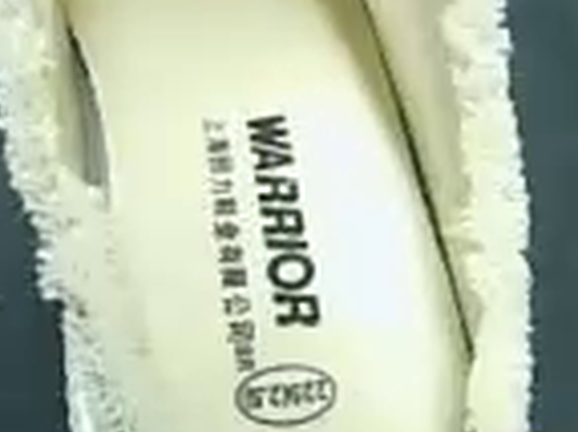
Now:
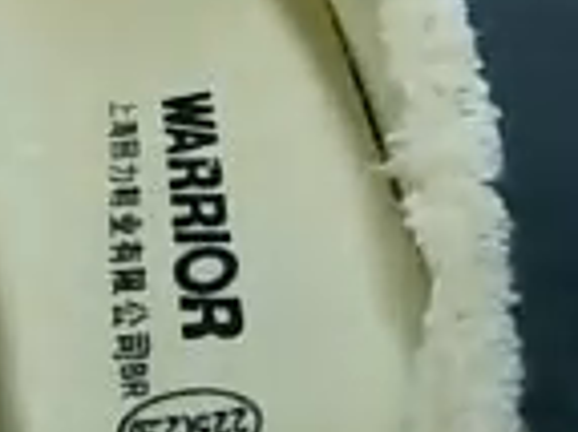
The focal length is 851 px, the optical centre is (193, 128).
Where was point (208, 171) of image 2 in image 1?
[287, 188]
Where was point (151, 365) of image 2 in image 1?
[255, 346]
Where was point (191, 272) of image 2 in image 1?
[280, 273]
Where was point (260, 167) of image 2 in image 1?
[330, 194]
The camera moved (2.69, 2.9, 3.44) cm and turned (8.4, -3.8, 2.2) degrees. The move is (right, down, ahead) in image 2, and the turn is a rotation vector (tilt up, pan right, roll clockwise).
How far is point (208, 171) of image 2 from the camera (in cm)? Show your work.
In image 1: (287, 188)
Lens distortion: small
Without the rotation = (287, 188) rotated by (-8.4, 3.8, -2.2) degrees = (352, 312)
Parallax in x = 352 - 208 = 144 px
Pixels from centre = 352 - 193 = 159 px
Depth = (focal length * move right - pixels from centre * move ahead) / parallax = (851 * 2.69 - 159 * 3.44) / 144 = (2289.19 - 546.96) / 144 = 1742.23 / 144 = 12.1 cm
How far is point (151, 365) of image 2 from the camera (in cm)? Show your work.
In image 1: (255, 346)
Lens distortion: too large to triangulate
Estimated depth ≈ 10.6 cm
